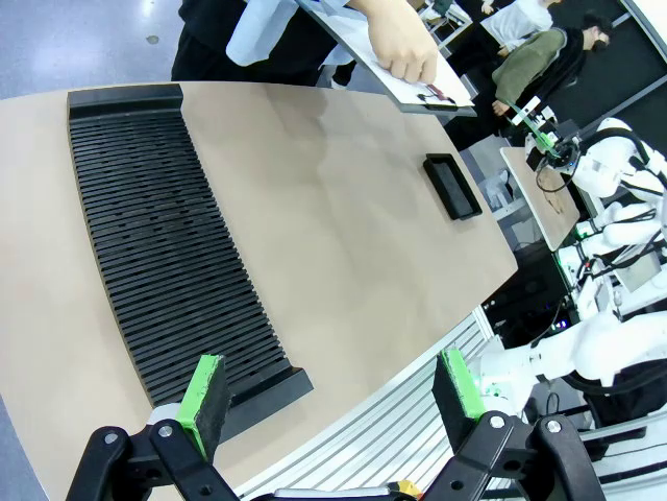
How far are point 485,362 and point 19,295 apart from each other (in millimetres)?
1044

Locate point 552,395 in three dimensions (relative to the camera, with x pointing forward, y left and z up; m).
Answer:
(2.475, -1.719, -1.085)

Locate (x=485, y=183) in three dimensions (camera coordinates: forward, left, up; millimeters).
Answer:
(2248, -967, 464)

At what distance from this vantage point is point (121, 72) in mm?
1466

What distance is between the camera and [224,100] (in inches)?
24.08

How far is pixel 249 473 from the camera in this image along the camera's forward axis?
396 mm

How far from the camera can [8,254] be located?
31.3cm

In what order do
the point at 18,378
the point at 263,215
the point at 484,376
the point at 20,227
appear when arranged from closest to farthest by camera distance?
1. the point at 18,378
2. the point at 20,227
3. the point at 263,215
4. the point at 484,376

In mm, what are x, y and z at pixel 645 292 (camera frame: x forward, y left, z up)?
(2588, -2843, -333)

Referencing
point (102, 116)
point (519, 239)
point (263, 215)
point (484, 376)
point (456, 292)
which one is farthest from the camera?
point (519, 239)

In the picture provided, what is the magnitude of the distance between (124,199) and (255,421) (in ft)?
1.01

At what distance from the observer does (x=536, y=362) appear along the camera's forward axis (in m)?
0.87

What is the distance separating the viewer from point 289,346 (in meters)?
0.50

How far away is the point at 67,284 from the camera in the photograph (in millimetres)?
347

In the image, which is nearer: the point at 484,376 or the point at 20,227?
the point at 20,227

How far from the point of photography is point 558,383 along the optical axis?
8.490ft

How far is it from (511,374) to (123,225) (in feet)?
3.14

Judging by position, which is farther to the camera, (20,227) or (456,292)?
(456,292)

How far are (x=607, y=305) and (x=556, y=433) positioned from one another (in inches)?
104.17

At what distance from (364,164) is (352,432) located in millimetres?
541

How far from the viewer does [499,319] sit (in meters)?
2.16

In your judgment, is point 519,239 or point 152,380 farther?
point 519,239

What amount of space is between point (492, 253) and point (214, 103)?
79.2cm
